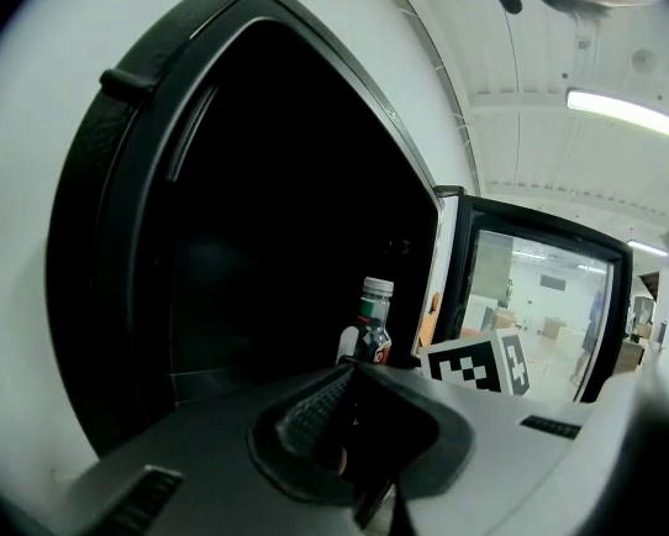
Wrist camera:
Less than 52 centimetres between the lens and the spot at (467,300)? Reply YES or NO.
YES
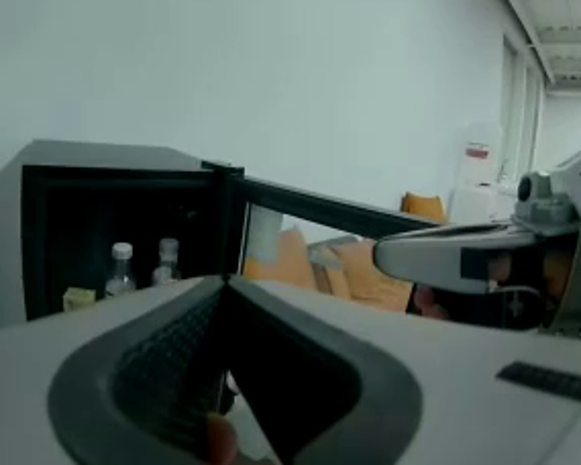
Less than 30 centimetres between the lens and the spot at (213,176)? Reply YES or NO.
NO
